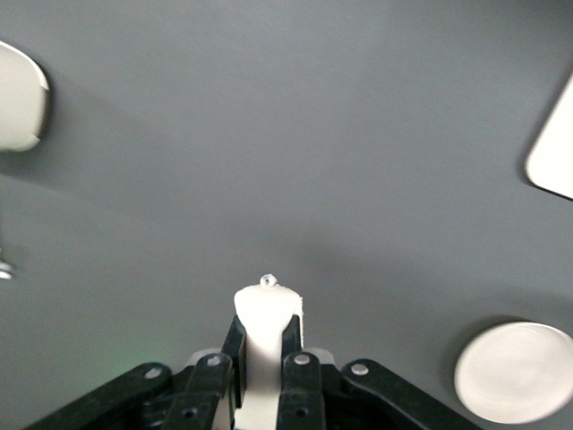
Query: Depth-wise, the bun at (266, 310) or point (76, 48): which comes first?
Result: the bun at (266, 310)
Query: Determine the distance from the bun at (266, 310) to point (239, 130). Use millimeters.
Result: 393 mm
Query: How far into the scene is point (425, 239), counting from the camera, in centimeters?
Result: 53 cm
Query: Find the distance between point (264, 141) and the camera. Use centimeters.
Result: 50 cm
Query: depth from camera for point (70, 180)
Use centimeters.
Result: 52 cm
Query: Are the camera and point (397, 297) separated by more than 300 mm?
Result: yes
